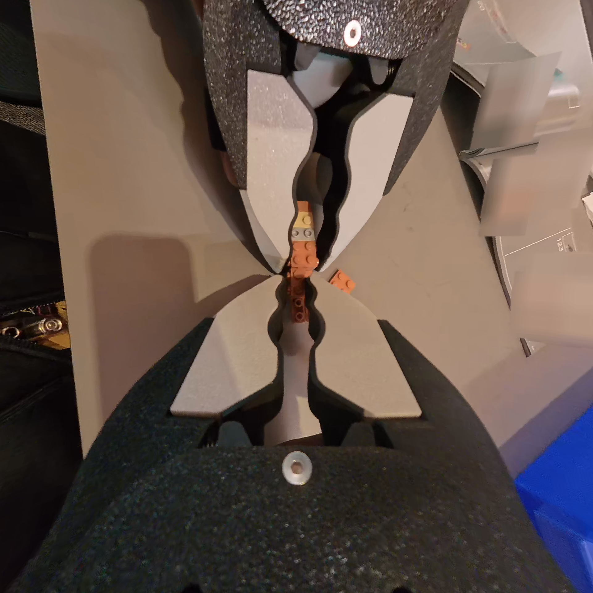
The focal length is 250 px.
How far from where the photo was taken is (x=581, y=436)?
8.66 inches

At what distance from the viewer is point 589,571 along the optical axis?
155 mm

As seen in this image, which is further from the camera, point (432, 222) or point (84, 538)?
point (432, 222)

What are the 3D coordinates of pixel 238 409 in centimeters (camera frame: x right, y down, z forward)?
(-1.5, 2.9, 6.5)

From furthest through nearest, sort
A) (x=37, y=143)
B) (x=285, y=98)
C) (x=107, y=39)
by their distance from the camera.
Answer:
(x=37, y=143) > (x=107, y=39) > (x=285, y=98)

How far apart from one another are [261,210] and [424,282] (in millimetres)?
147

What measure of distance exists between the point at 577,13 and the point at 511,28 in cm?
15.3

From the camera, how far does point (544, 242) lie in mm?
246

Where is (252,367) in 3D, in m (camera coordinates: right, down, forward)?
(-0.013, 0.022, 0.075)

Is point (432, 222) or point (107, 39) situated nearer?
point (107, 39)

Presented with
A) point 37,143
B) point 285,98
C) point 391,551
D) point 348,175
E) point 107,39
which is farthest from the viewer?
point 37,143

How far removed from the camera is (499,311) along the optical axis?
8.74 inches

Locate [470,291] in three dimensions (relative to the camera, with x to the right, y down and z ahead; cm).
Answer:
(14.9, -0.5, 21.3)

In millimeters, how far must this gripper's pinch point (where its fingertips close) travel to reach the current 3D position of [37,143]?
220

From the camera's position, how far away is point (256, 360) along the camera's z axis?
78 mm

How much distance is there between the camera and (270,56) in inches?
3.32

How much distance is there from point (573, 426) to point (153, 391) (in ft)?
1.169

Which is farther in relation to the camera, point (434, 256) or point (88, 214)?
point (434, 256)

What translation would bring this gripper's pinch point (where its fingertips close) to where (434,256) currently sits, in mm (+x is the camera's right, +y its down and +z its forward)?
(114, -23, 60)

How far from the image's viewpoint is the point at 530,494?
0.627 feet

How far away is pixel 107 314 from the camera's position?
0.427 feet

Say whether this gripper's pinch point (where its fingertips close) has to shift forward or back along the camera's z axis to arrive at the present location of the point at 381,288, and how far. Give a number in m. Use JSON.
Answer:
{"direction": "forward", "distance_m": 0.042}

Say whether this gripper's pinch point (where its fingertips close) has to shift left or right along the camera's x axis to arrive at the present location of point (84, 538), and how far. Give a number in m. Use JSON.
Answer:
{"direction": "left", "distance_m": 0.034}

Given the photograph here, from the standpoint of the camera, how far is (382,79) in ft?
0.316

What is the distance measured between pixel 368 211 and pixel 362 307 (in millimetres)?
58

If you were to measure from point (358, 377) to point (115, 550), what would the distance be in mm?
60

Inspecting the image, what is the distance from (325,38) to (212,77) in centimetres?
4.0
